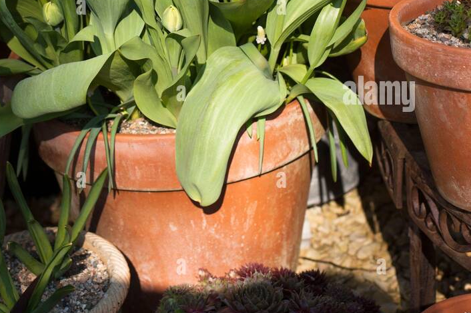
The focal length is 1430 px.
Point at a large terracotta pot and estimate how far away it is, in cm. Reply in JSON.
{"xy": [185, 224], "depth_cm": 171.6}
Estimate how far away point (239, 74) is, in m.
1.651
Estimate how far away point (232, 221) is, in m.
1.724
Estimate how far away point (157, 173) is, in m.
1.677
